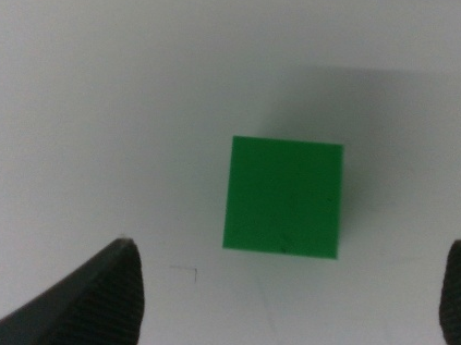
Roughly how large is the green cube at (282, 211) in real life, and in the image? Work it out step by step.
True size ≈ 4.9 cm
Edge pixels: (279, 254), (289, 140)
Size in pixels = √((289 - 279)² + (254 - 140)²) = 114 px
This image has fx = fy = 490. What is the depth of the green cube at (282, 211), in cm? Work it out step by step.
Distance = focal length · true size / size in pixels = 490 · 4.9 / 114 = 21.1 cm
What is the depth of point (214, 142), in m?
0.261
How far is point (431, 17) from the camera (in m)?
0.264
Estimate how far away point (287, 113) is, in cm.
26.0
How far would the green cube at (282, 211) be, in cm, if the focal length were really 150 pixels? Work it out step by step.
Distance = focal length · true size / size in pixels = 150 · 4.9 / 114 = 6.4 cm
